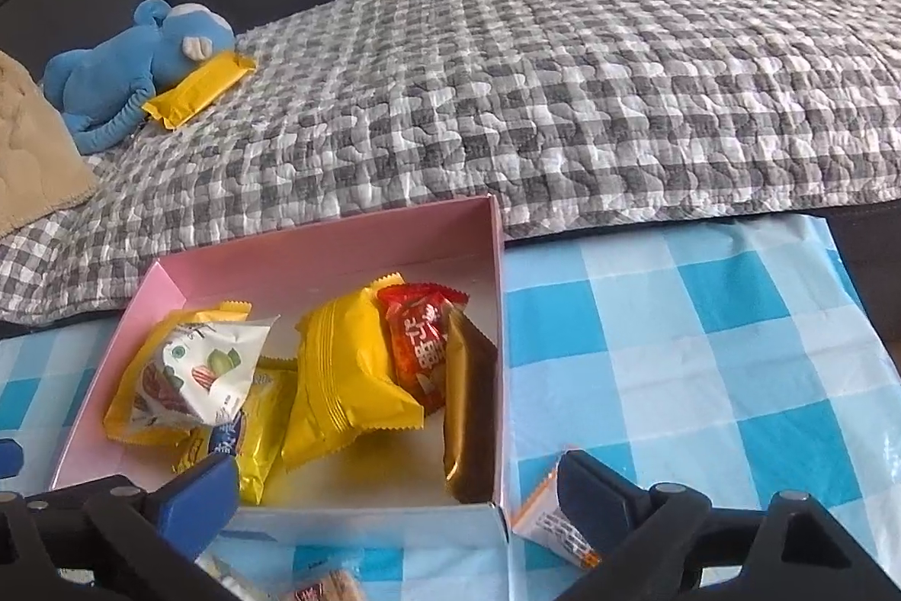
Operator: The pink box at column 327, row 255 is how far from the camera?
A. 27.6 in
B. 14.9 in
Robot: B.
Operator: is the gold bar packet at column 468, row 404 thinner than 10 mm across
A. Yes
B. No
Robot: B.
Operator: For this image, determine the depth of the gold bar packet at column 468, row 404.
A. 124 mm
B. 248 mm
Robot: B.
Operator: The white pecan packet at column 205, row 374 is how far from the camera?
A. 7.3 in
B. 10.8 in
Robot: B.
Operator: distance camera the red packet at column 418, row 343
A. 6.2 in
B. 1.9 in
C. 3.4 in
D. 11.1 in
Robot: D.
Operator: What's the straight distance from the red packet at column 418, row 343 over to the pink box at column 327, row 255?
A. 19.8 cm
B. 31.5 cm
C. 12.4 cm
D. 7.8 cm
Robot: C.
